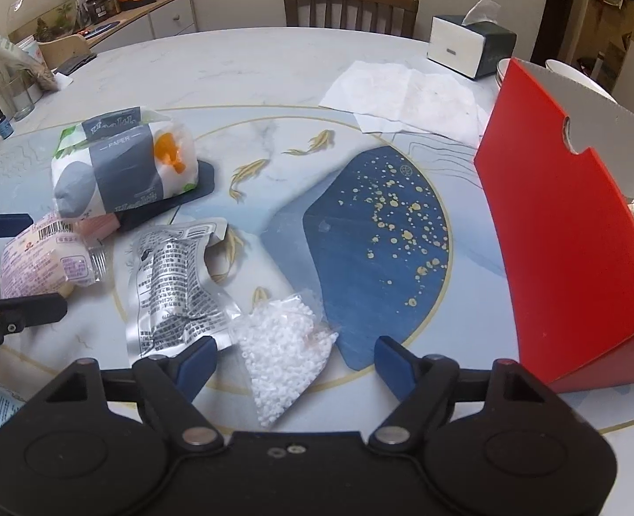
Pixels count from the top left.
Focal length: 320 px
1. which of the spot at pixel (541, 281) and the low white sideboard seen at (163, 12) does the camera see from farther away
the low white sideboard seen at (163, 12)
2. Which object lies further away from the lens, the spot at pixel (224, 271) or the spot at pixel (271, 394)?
the spot at pixel (224, 271)
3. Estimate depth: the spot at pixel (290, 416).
approx. 14.6 cm
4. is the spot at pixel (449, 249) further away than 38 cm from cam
no
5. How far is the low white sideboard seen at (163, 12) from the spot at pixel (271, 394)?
approx. 113.0 cm
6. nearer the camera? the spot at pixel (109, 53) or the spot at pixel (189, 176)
the spot at pixel (189, 176)
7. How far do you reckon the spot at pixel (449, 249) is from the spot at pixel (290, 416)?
approx. 14.5 cm
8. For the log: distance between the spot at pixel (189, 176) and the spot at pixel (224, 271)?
approx. 8.1 cm
